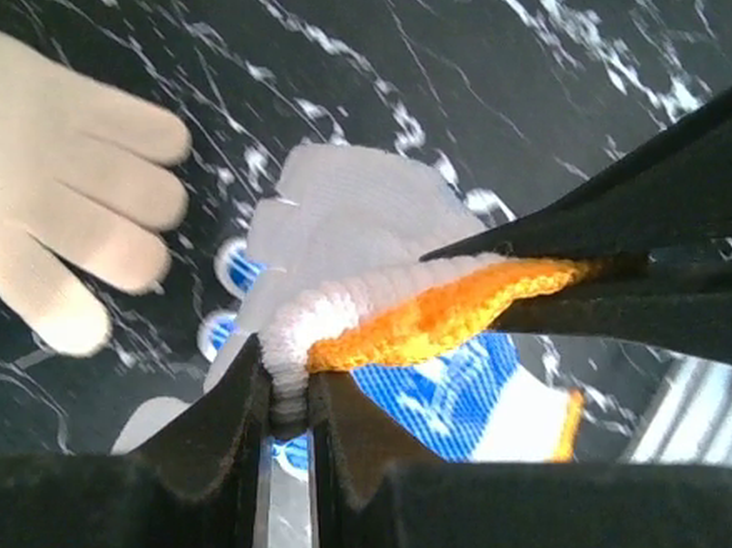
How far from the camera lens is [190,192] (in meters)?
0.32

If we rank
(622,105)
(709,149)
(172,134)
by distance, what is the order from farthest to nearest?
(622,105), (172,134), (709,149)

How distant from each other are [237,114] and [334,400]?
0.26m

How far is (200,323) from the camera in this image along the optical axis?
1.056ft

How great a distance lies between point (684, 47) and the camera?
0.45m

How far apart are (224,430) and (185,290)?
24.1cm

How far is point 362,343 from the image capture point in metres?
0.12

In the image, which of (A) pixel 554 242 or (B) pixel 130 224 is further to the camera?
(B) pixel 130 224

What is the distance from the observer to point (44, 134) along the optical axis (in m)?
0.29

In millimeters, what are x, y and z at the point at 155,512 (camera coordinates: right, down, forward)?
(-12, 14, 37)

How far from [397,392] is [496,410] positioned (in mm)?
61

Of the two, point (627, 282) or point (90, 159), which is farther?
point (90, 159)

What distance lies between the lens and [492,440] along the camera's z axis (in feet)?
1.23

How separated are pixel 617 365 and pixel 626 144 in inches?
5.47

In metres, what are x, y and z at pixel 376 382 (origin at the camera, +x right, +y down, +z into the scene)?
(0.005, 0.058, 0.352)

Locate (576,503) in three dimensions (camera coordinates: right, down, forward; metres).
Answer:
(0.010, 0.012, 0.034)

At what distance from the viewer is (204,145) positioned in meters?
0.33

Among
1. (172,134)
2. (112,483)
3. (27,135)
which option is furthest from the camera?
(172,134)

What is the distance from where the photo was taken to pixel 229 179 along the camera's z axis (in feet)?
1.08

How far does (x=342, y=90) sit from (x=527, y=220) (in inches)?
10.12

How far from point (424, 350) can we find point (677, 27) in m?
0.42

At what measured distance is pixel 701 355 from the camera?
0.10 m

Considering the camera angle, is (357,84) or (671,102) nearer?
(357,84)
